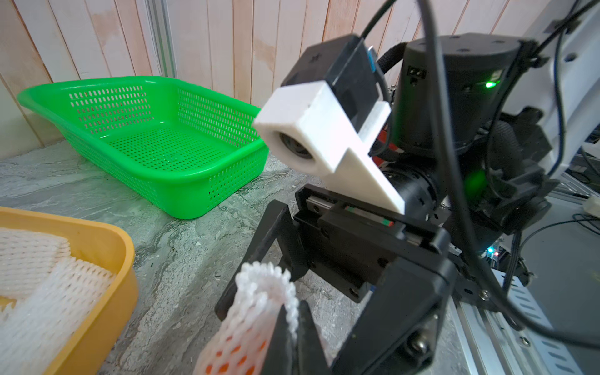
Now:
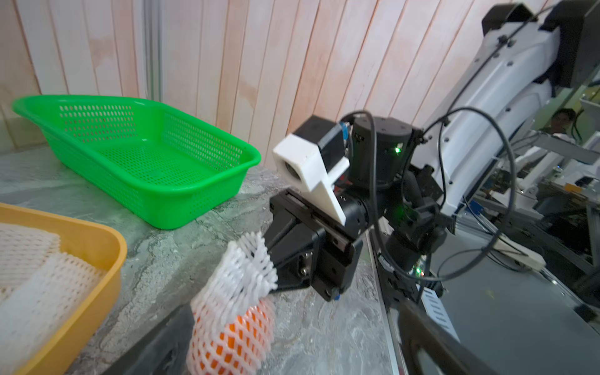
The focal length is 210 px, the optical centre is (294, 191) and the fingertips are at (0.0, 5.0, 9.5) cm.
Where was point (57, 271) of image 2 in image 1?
[65, 280]
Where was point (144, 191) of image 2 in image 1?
[154, 180]
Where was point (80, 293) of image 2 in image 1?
[92, 304]
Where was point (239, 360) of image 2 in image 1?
out of view
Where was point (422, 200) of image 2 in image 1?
[521, 164]
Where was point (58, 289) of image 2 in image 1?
[67, 301]
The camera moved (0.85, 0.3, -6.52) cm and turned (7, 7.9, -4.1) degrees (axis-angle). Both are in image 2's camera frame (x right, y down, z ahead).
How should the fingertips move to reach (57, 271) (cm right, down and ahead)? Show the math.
Same point in image 1: (65, 280)
Lens distortion: small
Without the rotation = (65, 280) rotated by (-7, -7.9, 4.1) degrees = (-39, 311)
Shift in x = -39 − 57 = -96 px
Pixels from centre = -39 − 294 = -333 px
Depth = (focal length × move right − pixels from centre × move ahead) ÷ shift = (210 × 0.85 − (-333) × (-6.52)) ÷ (-96) = (178.5 − 2171.16) ÷ (-96) = -1992.66 ÷ (-96) = 20.8 cm
Right of the camera ≈ -23.6 cm
Down from the camera ≈ 7.4 cm
From the fingertips = (right, down, depth) − fingertips = (-23.6, 7.4, 20.8) − (0.0, 5.0, 9.5) = (-23.6, 2.4, 11.3) cm
Is that point where the fingertips would close? no
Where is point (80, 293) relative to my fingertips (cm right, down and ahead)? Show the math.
Same point in image 1: (92, 304)
Lens distortion: small
Without the rotation = (92, 304) rotated by (-7, -7.9, 4.1) degrees = (-6, 344)
Shift in x = -6 − 80 = -86 px
Pixels from centre = -6 − 294 = -300 px
Depth = (focal length × move right − pixels from centre × move ahead) ÷ shift = (210 × 0.85 − (-300) × (-6.52)) ÷ (-86) = (178.5 − 1956) ÷ (-86) = -1777.5 ÷ (-86) = 20.7 cm
Right of the camera ≈ -21.1 cm
Down from the camera ≈ 9.4 cm
From the fingertips = (right, down, depth) − fingertips = (-21.1, 9.4, 20.7) − (0.0, 5.0, 9.5) = (-21.1, 4.4, 11.2) cm
Is that point where the fingertips would close? no
